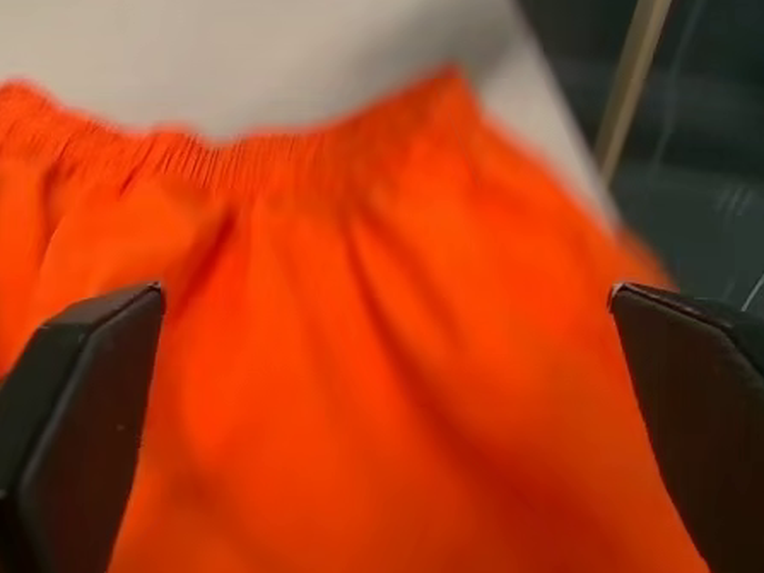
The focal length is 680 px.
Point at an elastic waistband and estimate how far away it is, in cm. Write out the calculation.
Location: (334, 158)
Edge pixels: (0, 143), (480, 128)
Size in pixels = sqrt((480 - 0)**2 + (143 - 128)**2) = 480 px
Actual size ~ 19.0 cm
Depth = focal length * actual size / size in pixels = 680 * 19.0 / 480 = 26.9 cm
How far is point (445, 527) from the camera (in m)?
0.163
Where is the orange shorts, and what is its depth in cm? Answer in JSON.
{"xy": [395, 442], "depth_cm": 18.0}
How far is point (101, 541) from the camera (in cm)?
7.6
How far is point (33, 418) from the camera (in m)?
0.065
